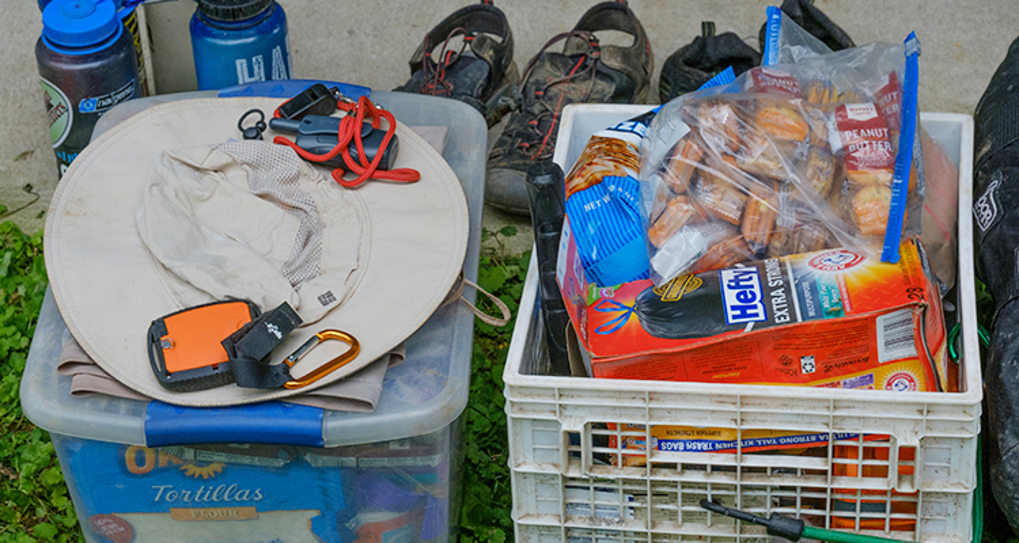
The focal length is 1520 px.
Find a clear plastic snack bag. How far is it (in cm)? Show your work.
Pixel: (932, 152)
Edges: (769, 8), (954, 283)
Span in pixels = sqrt((954 - 769)^2 + (283 - 8)^2) = 331 px
Real span: about 27.2 cm
Distance from the camera = focal length * real span / span in pixels = 1520 * 27.2 / 331 = 124.9 cm
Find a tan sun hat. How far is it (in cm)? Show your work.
Pixel: (243, 240)
Edges: (48, 232), (463, 249)
Span in pixels = sqrt((463 - 48)^2 + (249 - 232)^2) = 415 px
Real span: about 33.0 cm
Distance from the camera = focal length * real span / span in pixels = 1520 * 33.0 / 415 = 120.9 cm
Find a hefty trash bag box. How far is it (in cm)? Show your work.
Pixel: (769, 322)
Edges: (571, 316), (943, 327)
Span in pixels = sqrt((943 - 571)^2 + (327 - 316)^2) = 372 px
Real span: about 26.7 cm
Distance from the camera = focal length * real span / span in pixels = 1520 * 26.7 / 372 = 109.1 cm
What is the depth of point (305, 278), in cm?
119.6
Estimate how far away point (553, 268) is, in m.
1.133
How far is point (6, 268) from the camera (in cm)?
159.2
